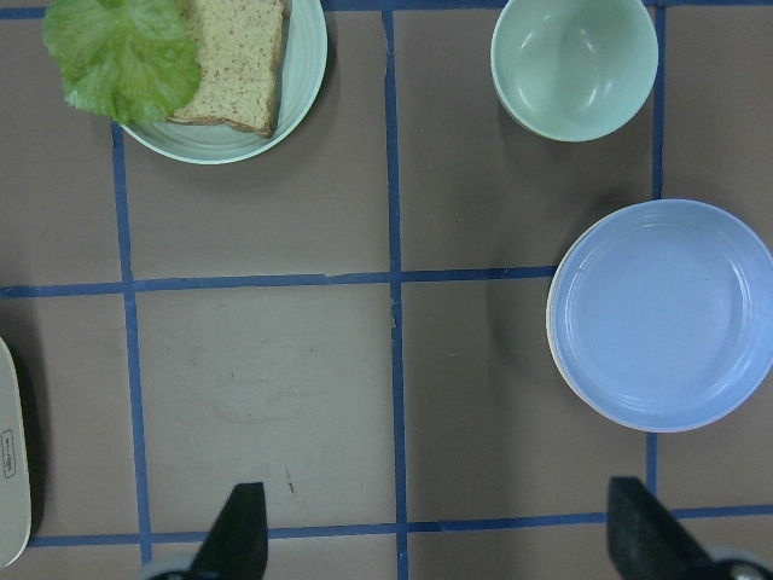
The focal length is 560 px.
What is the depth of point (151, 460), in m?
0.519
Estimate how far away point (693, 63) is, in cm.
50.3
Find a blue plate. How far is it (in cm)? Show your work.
Position in the image: (661, 295)
Opposite edges: (660, 201), (660, 430)
Span in the image = 430 - 201 = 229 px
Real span ~ 20.2 cm
Distance from the camera = focal length * real span / span in the image = 560 * 20.2 / 229 = 49.4 cm
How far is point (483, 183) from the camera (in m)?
0.506
